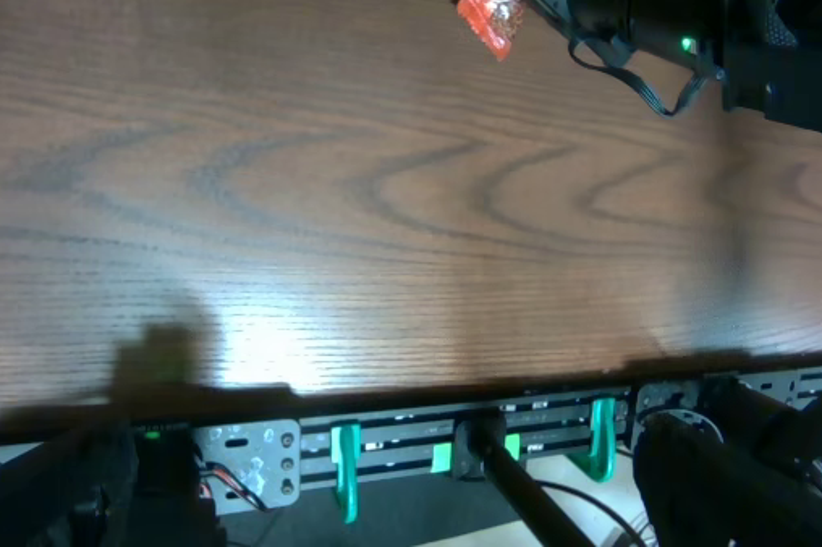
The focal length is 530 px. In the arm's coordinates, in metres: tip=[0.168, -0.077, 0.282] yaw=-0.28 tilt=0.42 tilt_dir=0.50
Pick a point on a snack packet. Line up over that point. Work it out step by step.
Snack packet: pixel (489, 5)
Where the gripper would land: (255, 239)
Gap right in the picture ≈ 0.171 m
Gap up in the picture ≈ 0.170 m
Picture right, in the arm's axes = (cos(yaw), sin(yaw)) = (cos(-0.28), sin(-0.28)) = (0.961, -0.276)
Picture up, in the arm's axes = (-sin(yaw), cos(yaw)) = (0.276, 0.961)
Move = gap right * picture right + gap up * picture up = 0.171 * (0.961, -0.276) + 0.170 * (0.276, 0.961) = (0.211, 0.116) m
New position = tip + move = (0.168, -0.077) + (0.211, 0.116) = (0.379, 0.039) m
Distance to move = sqrt(0.211^2 + 0.116^2) = 0.241 m
Lined up before the move (within 0.02 m)? 0.241 >= 0.02, so no
